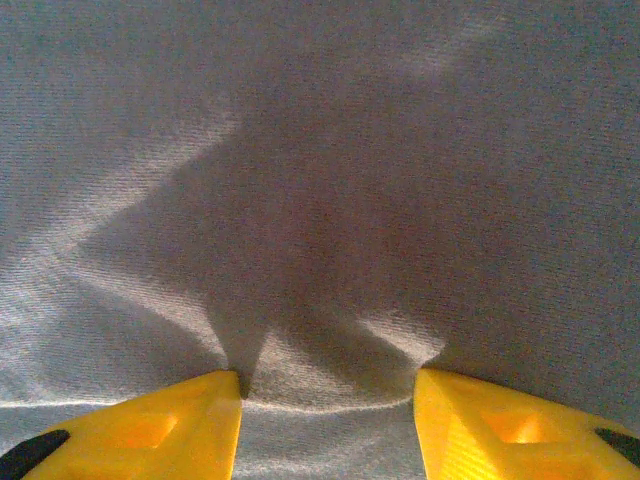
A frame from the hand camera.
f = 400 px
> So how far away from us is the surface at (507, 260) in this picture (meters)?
~0.082 m.
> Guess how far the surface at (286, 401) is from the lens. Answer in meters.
~0.101 m.
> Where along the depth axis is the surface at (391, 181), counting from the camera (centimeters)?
~8.2 cm.
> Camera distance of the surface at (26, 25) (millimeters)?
~86 mm.
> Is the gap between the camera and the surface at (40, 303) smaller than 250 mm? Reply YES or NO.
YES.
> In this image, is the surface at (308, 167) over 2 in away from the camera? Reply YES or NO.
YES.
